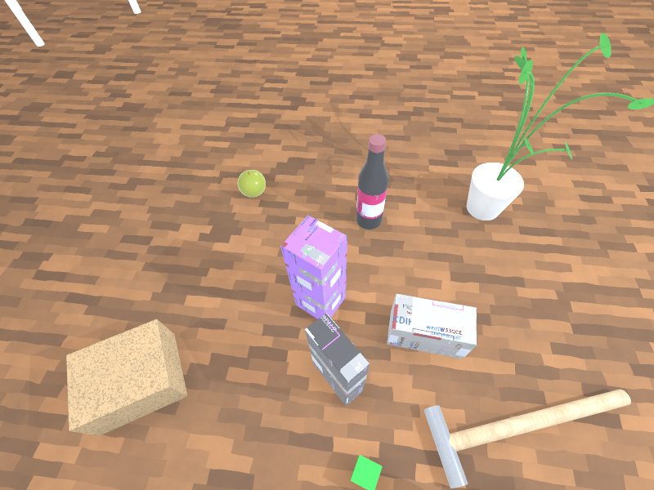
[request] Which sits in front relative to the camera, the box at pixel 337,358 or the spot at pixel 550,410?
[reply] the box at pixel 337,358
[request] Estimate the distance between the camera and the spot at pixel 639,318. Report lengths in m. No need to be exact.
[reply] approximately 0.67 m
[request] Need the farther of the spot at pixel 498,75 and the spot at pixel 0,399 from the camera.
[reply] the spot at pixel 498,75
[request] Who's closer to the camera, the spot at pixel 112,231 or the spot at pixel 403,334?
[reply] the spot at pixel 403,334
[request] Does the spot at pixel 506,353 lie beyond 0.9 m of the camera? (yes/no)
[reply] no
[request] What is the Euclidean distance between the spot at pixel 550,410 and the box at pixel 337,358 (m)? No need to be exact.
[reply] approximately 0.38 m
